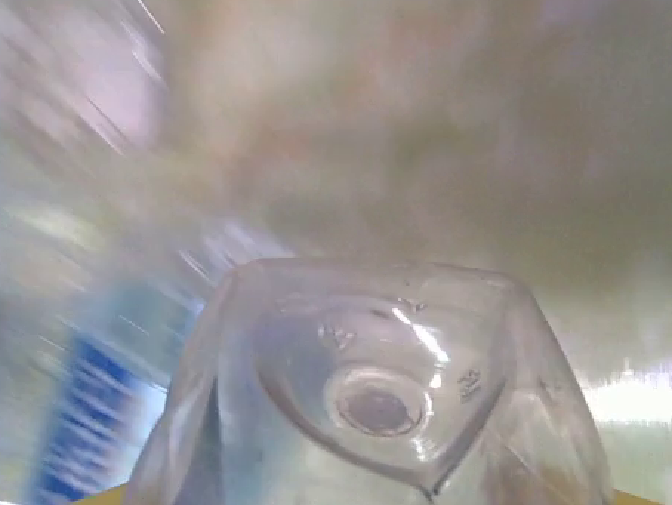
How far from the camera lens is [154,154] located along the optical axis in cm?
17.1

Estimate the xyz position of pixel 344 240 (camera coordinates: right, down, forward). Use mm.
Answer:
(2, -3, 158)

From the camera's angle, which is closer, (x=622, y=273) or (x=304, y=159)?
(x=622, y=273)

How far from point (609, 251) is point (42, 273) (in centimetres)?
17.6

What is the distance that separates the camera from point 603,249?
0.136 m

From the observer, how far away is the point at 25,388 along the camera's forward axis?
0.210 m

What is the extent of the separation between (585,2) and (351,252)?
0.266ft

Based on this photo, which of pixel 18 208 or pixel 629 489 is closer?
pixel 629 489

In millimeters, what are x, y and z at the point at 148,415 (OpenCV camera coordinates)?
(-63, 55, 194)

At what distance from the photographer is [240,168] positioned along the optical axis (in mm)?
163

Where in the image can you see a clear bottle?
(372, 410)

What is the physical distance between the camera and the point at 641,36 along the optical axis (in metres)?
0.125

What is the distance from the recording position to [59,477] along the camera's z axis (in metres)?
0.215

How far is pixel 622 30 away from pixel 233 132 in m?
0.099

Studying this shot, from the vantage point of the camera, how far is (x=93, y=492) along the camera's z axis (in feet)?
0.692

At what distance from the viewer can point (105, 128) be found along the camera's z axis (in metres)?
0.175

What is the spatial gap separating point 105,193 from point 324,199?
7.3 centimetres

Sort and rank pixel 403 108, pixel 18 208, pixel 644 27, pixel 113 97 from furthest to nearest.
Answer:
pixel 18 208 > pixel 113 97 > pixel 403 108 > pixel 644 27
